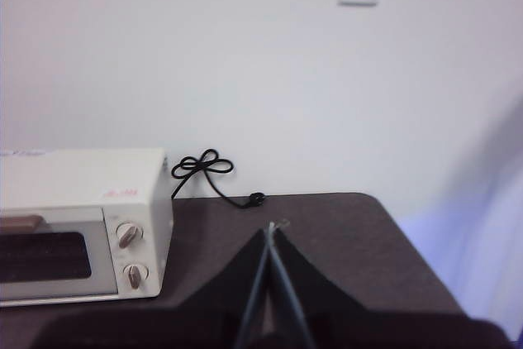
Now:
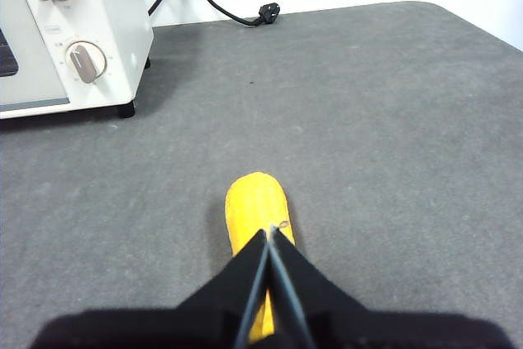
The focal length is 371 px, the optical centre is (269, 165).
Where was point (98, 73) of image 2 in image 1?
[142, 280]
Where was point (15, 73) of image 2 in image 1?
[88, 277]
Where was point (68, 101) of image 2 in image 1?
[117, 293]
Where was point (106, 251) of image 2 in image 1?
out of view
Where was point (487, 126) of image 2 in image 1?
hidden
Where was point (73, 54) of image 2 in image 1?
[130, 273]
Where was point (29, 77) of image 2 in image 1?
[96, 280]
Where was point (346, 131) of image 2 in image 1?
hidden
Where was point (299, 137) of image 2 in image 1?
hidden
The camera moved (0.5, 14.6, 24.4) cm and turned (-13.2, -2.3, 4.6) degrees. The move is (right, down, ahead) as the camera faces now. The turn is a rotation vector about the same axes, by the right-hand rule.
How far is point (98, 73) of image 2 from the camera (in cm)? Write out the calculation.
Match in image 1: (142, 280)
Lens distortion: small
With the camera's turn undone = (142, 280) rotated by (13.2, 2.3, -4.6) degrees = (169, 199)
Shift in y = 199 - 73 = 126 px
Pixels from centre = 199 - 165 = 34 px
Depth = (focal length * move down - pixels from centre * move ahead) / shift = (371 * 14.6 - 34 * 24.4) / 126 = (5416.6 - 829.6) / 126 = 4587 / 126 = 36.4 cm
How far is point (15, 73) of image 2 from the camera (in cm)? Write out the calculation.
Match in image 1: (88, 277)
Lens distortion: small
With the camera's turn undone = (88, 277) rotated by (13.2, 2.3, -4.6) degrees = (119, 200)
Shift in y = 200 - 73 = 127 px
Pixels from centre = 200 - 165 = 35 px
Depth = (focal length * move down - pixels from centre * move ahead) / shift = (371 * 14.6 - 35 * 24.4) / 127 = (5416.6 - 854) / 127 = 4562.6 / 127 = 35.9 cm
